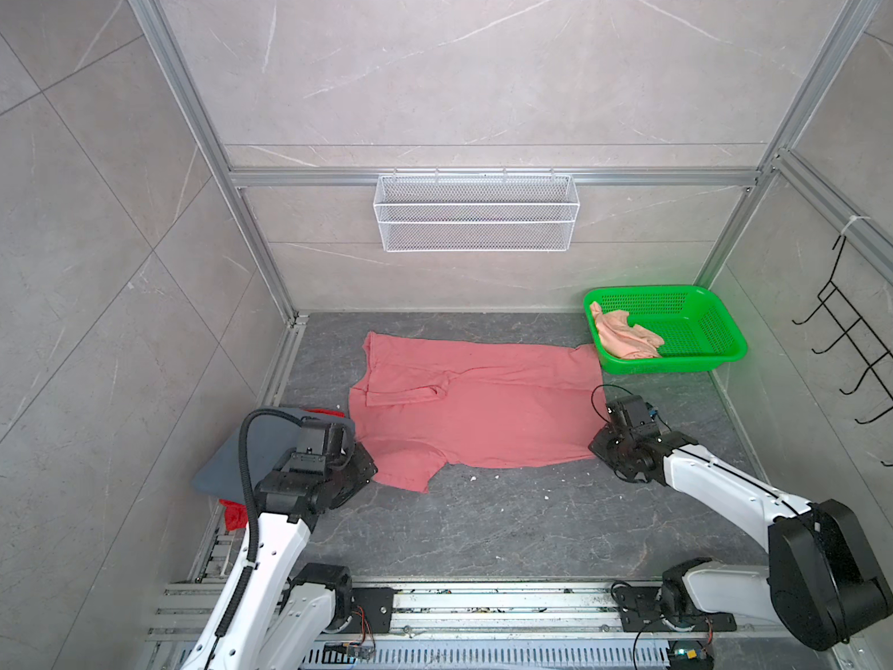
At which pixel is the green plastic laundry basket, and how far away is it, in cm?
(635, 330), 113.3 cm
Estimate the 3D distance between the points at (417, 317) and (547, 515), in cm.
64.3
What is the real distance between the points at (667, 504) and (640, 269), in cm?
61.8
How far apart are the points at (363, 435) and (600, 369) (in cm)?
61.5
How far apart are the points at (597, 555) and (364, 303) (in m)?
0.895
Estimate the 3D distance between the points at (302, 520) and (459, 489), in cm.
43.8
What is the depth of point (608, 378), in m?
1.078
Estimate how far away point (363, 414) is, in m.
0.995
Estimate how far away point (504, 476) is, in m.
0.914
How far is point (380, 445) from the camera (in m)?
0.955
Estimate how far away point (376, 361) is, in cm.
110.2
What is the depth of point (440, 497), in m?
0.886
